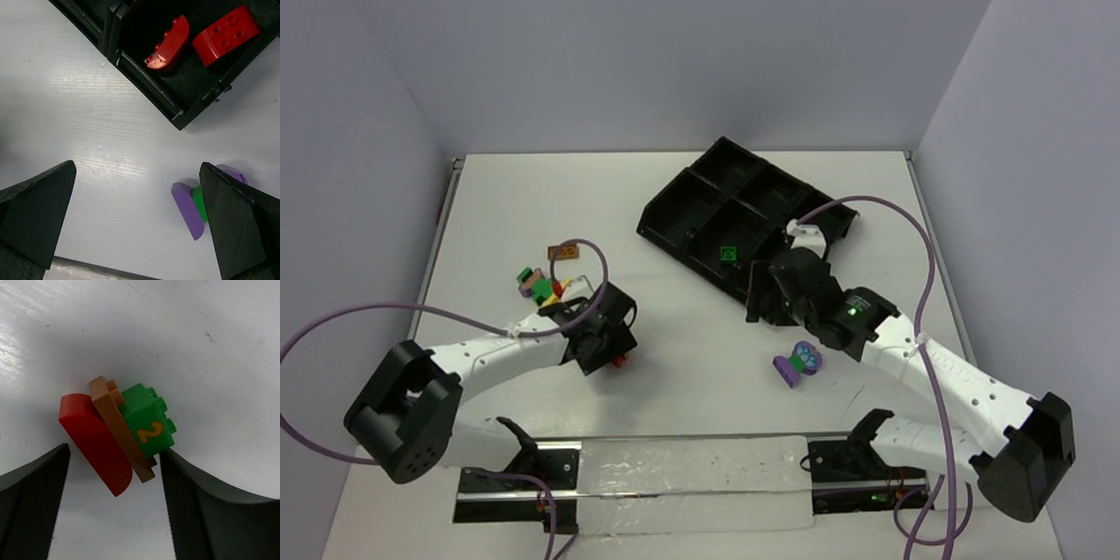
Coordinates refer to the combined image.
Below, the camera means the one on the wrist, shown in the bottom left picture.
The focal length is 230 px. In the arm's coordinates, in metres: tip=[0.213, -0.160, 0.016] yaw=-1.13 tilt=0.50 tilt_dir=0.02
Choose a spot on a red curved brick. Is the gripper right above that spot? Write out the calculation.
Red curved brick: at (97, 446)
Going straight down, the gripper lands at: (113, 448)
Gap right in the picture ≈ -0.012 m
Gap up in the picture ≈ 0.014 m
Picture right, in the arm's axes = (cos(yaw), sin(yaw)) = (cos(-1.13), sin(-1.13)) = (0.427, -0.904)
Picture up, in the arm's axes = (-sin(yaw), cos(yaw)) = (0.904, 0.427)
Move = gap right × picture right + gap up × picture up = -0.012 × (0.427, -0.904) + 0.014 × (0.904, 0.427) = (0.008, 0.017) m
New position = tip + move = (0.213, -0.160) + (0.008, 0.017) = (0.221, -0.143) m
Distance to move = √(0.008² + 0.017²) = 0.019 m
Lined up (within 0.02 m)? 0.019 < 0.02, so yes
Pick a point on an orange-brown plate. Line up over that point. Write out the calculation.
Orange-brown plate: at (122, 434)
Going straight down, the gripper lands at: (113, 448)
Gap right in the picture ≈ 0.002 m
Gap up in the picture ≈ 0.021 m
Picture right, in the arm's axes = (cos(yaw), sin(yaw)) = (cos(-1.13), sin(-1.13)) = (0.427, -0.904)
Picture up, in the arm's axes = (-sin(yaw), cos(yaw)) = (0.904, 0.427)
Move = gap right × picture right + gap up × picture up = 0.002 × (0.427, -0.904) + 0.021 × (0.904, 0.427) = (0.020, 0.007) m
New position = tip + move = (0.213, -0.160) + (0.020, 0.007) = (0.233, -0.153) m
Distance to move = √(0.020² + 0.007²) = 0.021 m
Lined up already (within 0.02 m)? 0.021 ≥ 0.02, so no
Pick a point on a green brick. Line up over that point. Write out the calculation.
Green brick: at (147, 423)
Going straight down, the gripper lands at: (113, 448)
Gap right in the picture ≈ 0.016 m
Gap up in the picture ≈ 0.027 m
Picture right, in the arm's axes = (cos(yaw), sin(yaw)) = (cos(-1.13), sin(-1.13)) = (0.427, -0.904)
Picture up, in the arm's axes = (-sin(yaw), cos(yaw)) = (0.904, 0.427)
Move = gap right × picture right + gap up × picture up = 0.016 × (0.427, -0.904) + 0.027 × (0.904, 0.427) = (0.031, -0.003) m
New position = tip + move = (0.213, -0.160) + (0.031, -0.003) = (0.244, -0.163) m
Distance to move = √(0.031² + (-0.003)²) = 0.031 m
Lined up already (within 0.02 m)? 0.031 ≥ 0.02, so no
